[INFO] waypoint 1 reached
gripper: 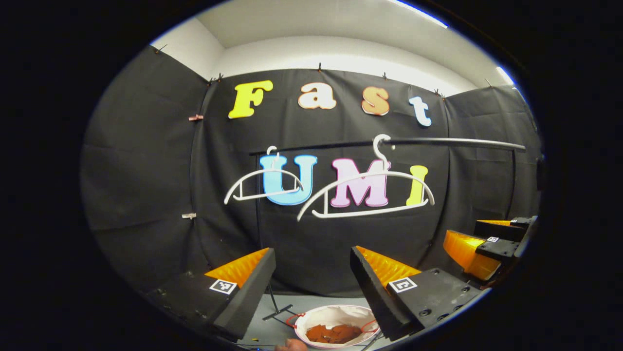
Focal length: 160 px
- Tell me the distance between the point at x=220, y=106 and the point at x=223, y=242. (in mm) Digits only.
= 1073
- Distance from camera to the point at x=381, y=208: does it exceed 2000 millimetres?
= no
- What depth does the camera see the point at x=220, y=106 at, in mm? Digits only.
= 841
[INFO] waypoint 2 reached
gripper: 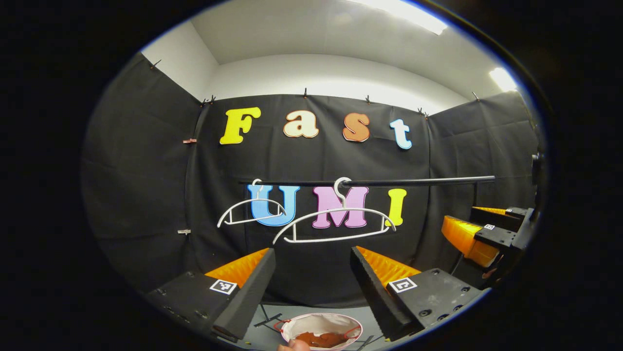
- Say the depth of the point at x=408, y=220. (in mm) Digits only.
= 948
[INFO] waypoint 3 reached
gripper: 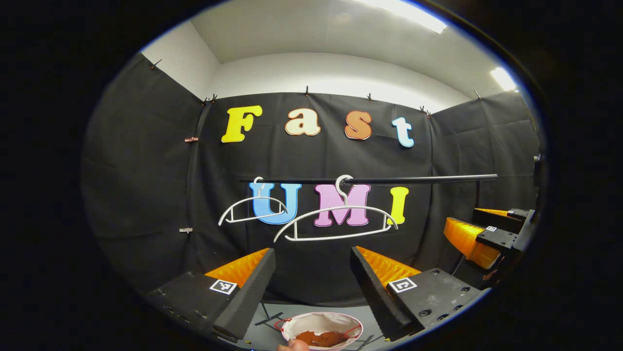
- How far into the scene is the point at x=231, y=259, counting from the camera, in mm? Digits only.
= 878
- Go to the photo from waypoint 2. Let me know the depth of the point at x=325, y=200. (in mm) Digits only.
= 941
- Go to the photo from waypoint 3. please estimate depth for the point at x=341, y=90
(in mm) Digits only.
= 1076
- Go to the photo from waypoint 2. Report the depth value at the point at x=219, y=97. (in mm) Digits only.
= 1012
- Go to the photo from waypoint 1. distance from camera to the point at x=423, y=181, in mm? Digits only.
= 859
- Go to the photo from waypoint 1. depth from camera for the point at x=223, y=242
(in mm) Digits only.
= 869
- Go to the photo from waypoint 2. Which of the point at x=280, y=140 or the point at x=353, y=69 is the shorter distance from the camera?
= point at x=280, y=140
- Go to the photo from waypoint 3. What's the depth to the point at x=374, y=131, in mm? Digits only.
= 1007
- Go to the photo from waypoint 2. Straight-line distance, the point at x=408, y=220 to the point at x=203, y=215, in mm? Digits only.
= 1492
